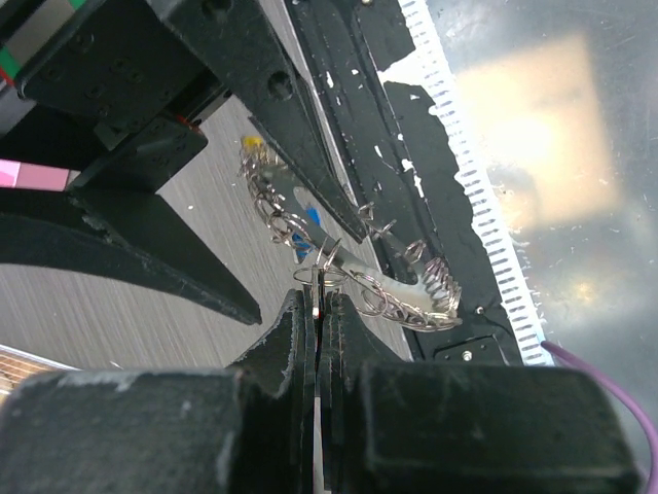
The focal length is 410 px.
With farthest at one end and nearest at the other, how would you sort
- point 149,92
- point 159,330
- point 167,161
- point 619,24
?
point 159,330 → point 619,24 → point 167,161 → point 149,92

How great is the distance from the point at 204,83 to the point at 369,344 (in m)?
0.13

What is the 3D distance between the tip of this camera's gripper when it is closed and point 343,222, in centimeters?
3.5

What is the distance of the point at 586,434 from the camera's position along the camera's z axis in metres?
0.03

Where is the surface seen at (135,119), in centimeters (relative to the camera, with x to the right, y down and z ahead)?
(-6.5, -4.3, 13.3)

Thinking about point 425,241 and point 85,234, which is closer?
point 85,234

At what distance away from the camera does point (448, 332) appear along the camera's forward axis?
44.7 centimetres

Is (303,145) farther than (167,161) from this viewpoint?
No

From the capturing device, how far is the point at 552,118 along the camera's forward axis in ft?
1.32

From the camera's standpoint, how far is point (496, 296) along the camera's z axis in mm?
431

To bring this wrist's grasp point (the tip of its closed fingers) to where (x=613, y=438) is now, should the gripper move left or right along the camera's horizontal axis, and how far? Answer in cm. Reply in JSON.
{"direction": "right", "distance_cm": 2.6}

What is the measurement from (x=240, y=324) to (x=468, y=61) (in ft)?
1.27

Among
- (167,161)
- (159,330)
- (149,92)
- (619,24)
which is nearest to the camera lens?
(149,92)

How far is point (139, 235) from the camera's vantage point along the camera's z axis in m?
0.15

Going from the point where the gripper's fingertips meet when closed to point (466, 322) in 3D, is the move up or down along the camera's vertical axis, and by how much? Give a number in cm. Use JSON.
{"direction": "down", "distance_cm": 6.2}

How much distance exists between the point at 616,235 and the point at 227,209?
418 mm

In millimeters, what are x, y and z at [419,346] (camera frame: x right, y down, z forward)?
(102, 110, 457)

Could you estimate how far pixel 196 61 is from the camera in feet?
0.43

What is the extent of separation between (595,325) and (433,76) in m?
0.31

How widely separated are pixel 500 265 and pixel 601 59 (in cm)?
22.1

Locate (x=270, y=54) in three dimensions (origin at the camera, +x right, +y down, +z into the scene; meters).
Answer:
(-0.017, -0.056, 0.115)

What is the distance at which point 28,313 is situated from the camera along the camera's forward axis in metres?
0.55

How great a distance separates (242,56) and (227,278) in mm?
103

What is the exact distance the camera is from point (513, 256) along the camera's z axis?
0.42m

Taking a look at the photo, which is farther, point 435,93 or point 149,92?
point 435,93

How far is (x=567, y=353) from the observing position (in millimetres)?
420

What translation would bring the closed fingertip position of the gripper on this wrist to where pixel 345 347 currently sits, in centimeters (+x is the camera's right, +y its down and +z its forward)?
(0.7, 0.3, -6.0)
